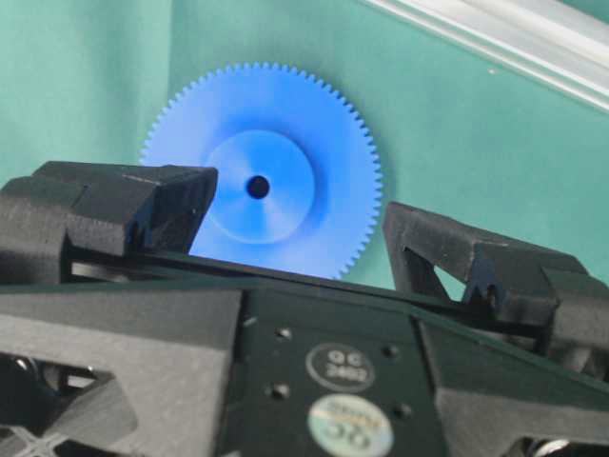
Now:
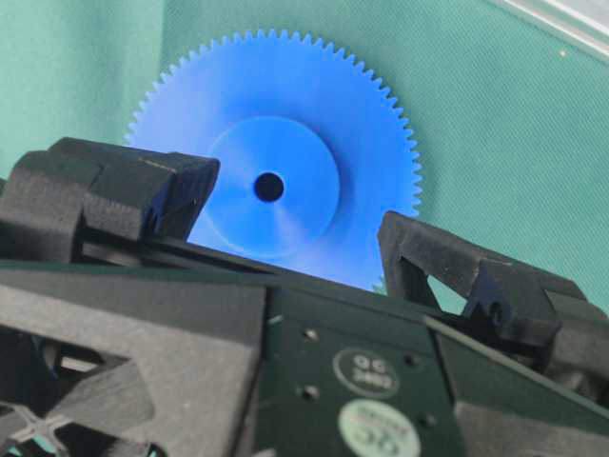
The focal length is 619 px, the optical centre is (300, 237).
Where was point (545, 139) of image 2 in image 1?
[481, 141]
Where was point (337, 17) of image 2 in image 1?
[309, 50]
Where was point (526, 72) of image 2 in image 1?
[462, 88]
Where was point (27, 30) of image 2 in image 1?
[59, 70]
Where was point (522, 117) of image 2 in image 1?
[462, 124]
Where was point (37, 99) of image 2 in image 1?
[68, 126]
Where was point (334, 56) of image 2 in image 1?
[307, 81]
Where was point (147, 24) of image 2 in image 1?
[157, 61]
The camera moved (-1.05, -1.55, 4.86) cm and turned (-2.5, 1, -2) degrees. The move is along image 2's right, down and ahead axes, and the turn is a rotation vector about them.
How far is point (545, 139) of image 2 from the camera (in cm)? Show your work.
Same point in image 1: (481, 141)
Lens distortion: small
Without the rotation = (481, 141) rotated by (2.5, -1, 2) degrees = (474, 120)
Disparity in x = 474 - 545 = -71 px
Pixels from centre = 474 - 300 = 174 px
Depth = (focal length × move right - pixels from centre × move ahead) / disparity = (619 × (-1.05) - 174 × 4.86) / (-71) = (-649.95 - 845.64) / (-71) = -1495.59 / (-71) = 21.1 cm
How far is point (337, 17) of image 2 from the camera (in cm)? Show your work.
Same point in image 1: (309, 50)
Lens distortion: small
Without the rotation = (309, 50) rotated by (2.5, -1, 2) degrees = (305, 20)
Disparity in x = 305 - 337 = -32 px
Pixels from centre = 305 - 300 = 5 px
Depth = (focal length × move right - pixels from centre × move ahead) / disparity = (619 × (-1.05) - 5 × 4.86) / (-32) = (-649.95 - 24.3) / (-32) = -674.25 / (-32) = 21.1 cm
